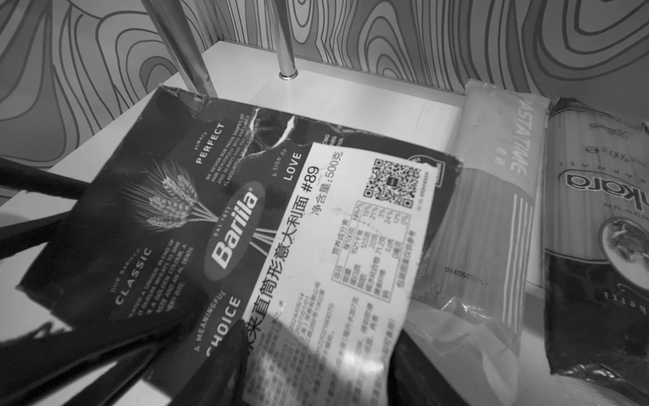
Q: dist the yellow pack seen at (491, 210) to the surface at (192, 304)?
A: 226 millimetres
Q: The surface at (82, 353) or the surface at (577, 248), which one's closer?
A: the surface at (82, 353)
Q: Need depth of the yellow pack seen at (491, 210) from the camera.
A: 189 millimetres
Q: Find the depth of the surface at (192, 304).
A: 112 millimetres
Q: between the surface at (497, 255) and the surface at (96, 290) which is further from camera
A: the surface at (497, 255)
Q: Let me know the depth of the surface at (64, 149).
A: 435 millimetres
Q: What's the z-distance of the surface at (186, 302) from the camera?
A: 113 millimetres
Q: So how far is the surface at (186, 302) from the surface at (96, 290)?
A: 52 millimetres
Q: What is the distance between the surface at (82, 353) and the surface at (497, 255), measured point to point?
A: 226 millimetres
